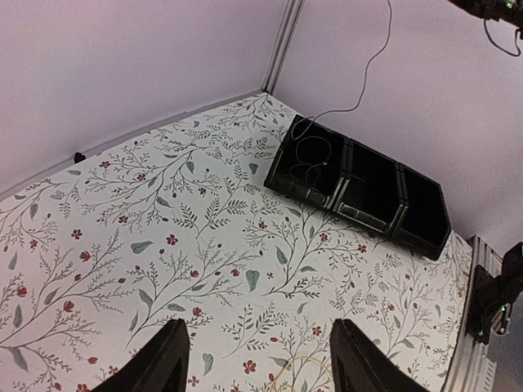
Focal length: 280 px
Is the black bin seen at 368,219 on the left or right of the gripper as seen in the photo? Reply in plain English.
Compared with the jaws, the black bin seen at 368,219 is off to the right.
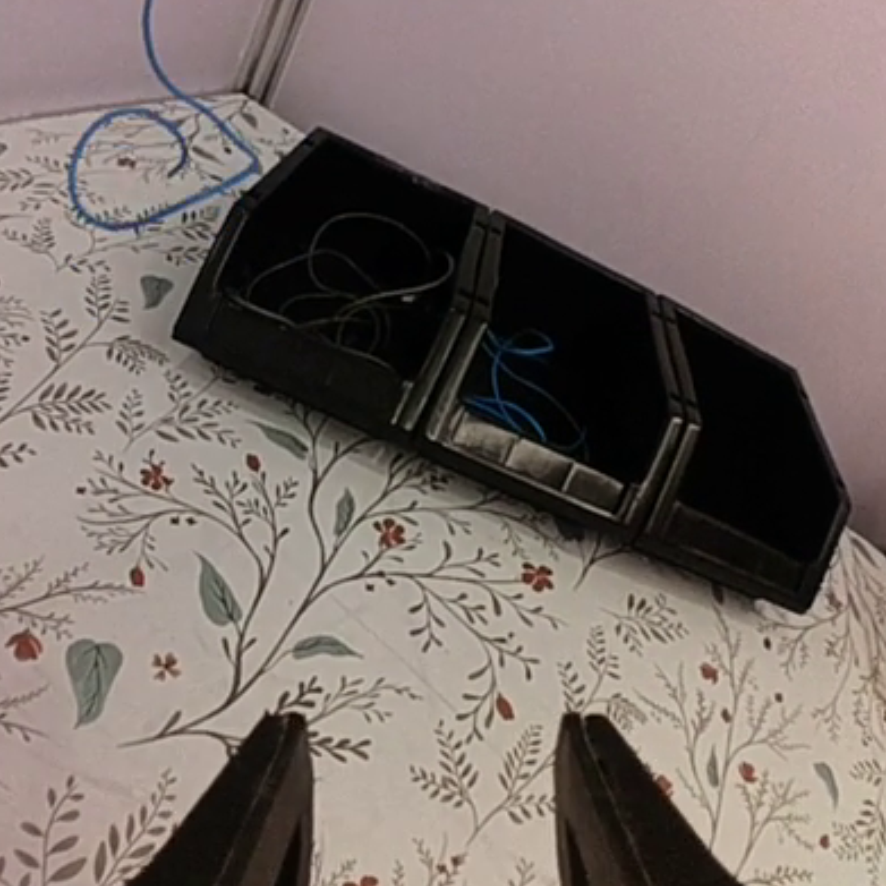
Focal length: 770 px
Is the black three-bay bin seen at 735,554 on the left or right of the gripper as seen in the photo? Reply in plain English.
Compared with the jaws, the black three-bay bin seen at 735,554 is off to the right.
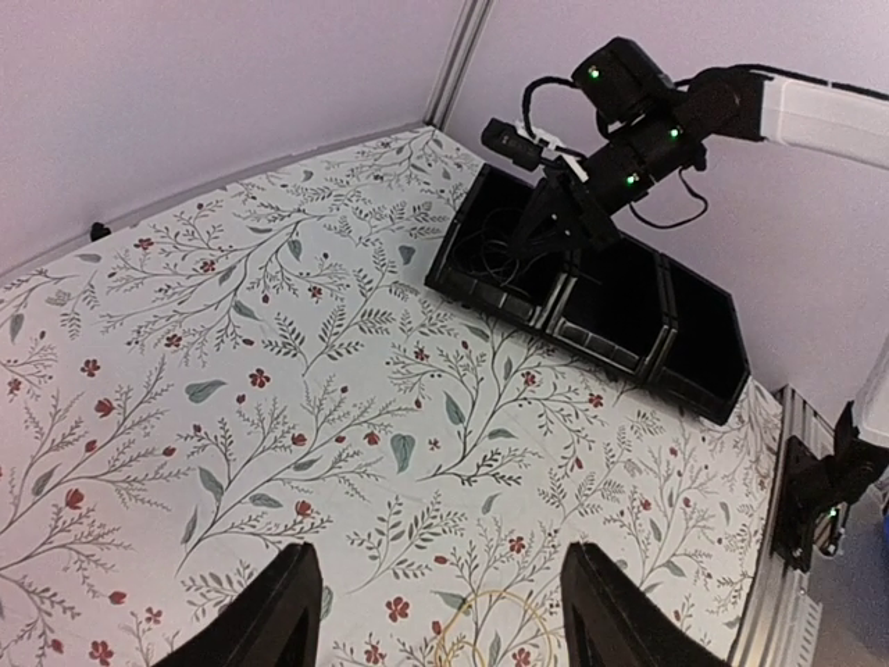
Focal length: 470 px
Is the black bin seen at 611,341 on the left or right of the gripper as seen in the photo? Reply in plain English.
Compared with the jaws, the black bin seen at 611,341 is off to the right.
